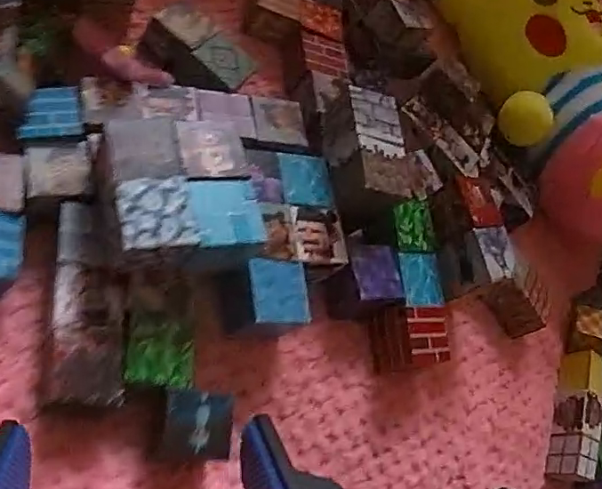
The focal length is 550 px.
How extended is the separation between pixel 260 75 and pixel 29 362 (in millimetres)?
147

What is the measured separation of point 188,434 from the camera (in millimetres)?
145

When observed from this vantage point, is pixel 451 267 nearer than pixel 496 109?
Yes

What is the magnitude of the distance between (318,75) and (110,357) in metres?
0.14

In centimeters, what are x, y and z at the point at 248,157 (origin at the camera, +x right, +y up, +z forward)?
(-1.7, 2.9, 18.4)

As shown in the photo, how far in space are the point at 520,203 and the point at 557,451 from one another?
0.385ft

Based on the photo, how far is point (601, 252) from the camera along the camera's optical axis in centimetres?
31.7

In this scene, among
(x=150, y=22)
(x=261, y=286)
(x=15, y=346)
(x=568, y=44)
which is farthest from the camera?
(x=568, y=44)

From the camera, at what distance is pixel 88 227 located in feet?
0.49

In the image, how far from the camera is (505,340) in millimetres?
240

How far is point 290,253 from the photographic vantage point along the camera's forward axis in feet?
0.58

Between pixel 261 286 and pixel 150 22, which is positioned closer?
pixel 261 286

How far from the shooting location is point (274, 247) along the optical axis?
17.4 cm

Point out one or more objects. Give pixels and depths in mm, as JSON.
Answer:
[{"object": "scattered cubes", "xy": [148, 168], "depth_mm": 144}]

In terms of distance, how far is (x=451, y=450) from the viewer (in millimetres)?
203

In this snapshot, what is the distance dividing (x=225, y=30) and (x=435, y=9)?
147 millimetres

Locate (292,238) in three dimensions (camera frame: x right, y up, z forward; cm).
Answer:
(-0.3, 0.2, 18.0)

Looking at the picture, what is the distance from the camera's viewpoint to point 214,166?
0.505ft
